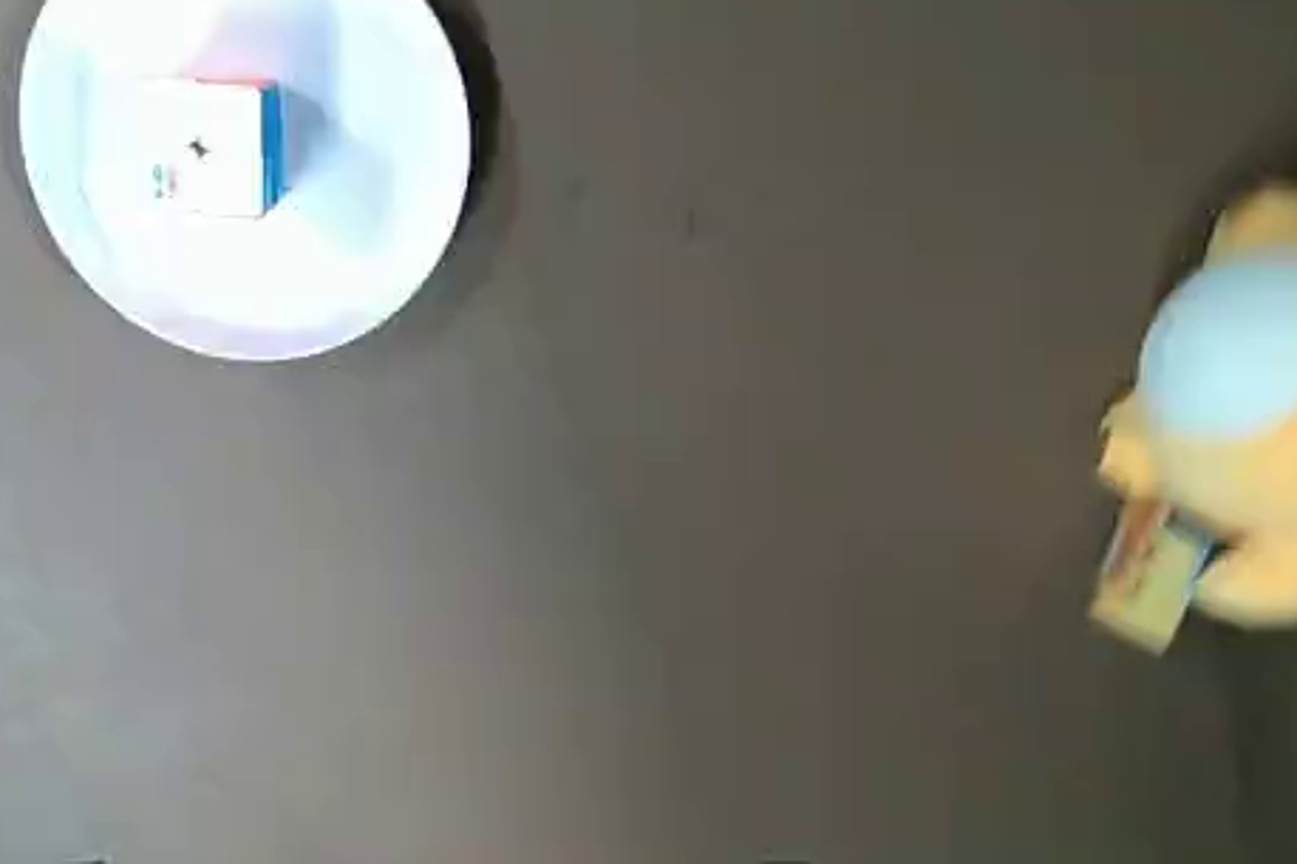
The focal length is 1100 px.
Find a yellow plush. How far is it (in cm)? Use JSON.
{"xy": [1258, 423], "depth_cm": 41.4}
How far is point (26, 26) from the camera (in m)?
0.45
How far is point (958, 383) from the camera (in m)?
0.52
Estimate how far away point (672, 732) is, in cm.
57.8
